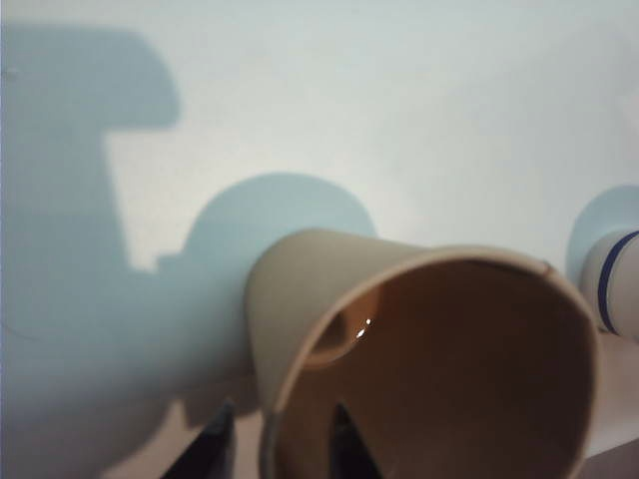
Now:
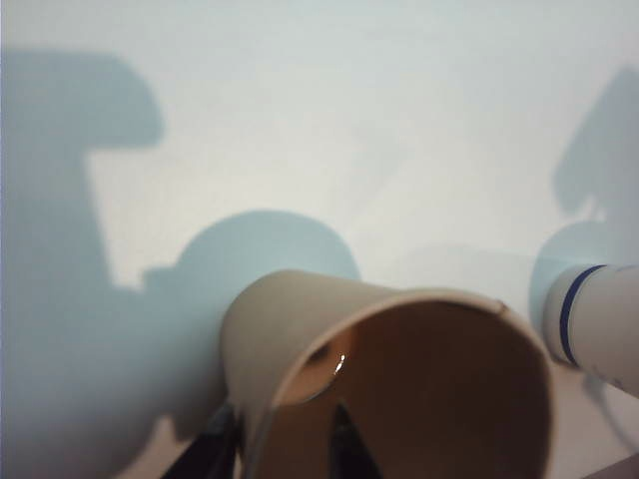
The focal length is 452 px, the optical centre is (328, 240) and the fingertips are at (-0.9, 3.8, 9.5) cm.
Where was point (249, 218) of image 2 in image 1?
[264, 181]
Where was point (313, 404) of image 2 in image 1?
[336, 367]
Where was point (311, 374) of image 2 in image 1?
[335, 336]
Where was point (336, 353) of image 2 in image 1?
[362, 315]
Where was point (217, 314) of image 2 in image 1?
[240, 275]
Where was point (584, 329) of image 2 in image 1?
[624, 298]
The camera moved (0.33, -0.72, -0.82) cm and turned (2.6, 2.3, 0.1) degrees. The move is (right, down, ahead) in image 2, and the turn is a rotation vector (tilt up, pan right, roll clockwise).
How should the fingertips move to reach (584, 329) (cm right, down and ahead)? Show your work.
In image 1: (624, 298)
Lens distortion: small
With the camera's turn undone = (624, 298) rotated by (-2.6, -2.3, -0.1) degrees = (601, 317)
Shift in x = 601 - 584 = 17 px
Pixels from centre = 601 - 328 = 273 px
Depth = (focal length · move right - pixels from centre · move ahead) / shift = (452 · 0.33 - 273 · (-0.82)) / 17 = (149.16 - (-223.86)) / 17 = 373.02 / 17 = 21.9 cm
Right of the camera = (x - centre x) · depth / focal length = (584 - 328) · 21.9 / 452 = 12.4 cm
Down from the camera = (y - centre y) · depth / focal length = (329 - 240) · 21.9 / 452 = 4.3 cm
Offset = (right, down, depth) - fingertips = (12.4, 4.3, 21.9) - (-0.9, 3.8, 9.5) = (13.3, 0.5, 12.4) cm
Would the fingertips close on that exact spot? no
